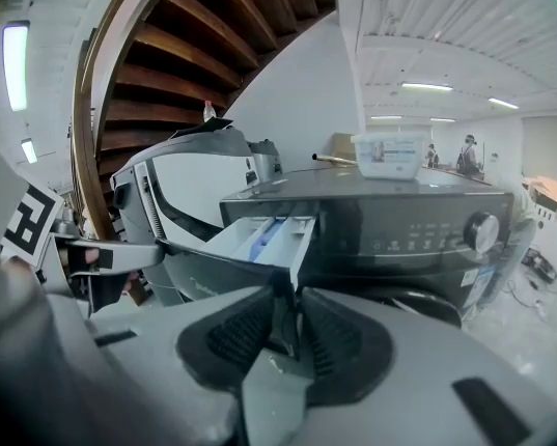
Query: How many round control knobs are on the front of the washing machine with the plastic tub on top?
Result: There is one round knob on its front.
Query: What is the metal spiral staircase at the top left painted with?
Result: The stairs look like brown wood, not painted metal.
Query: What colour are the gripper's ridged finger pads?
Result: Black
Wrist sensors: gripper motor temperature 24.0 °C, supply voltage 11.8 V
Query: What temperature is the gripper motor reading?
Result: The gripper motor temperature reads 24.0 °C.
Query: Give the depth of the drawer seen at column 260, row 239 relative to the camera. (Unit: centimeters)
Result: 23.2 centimeters
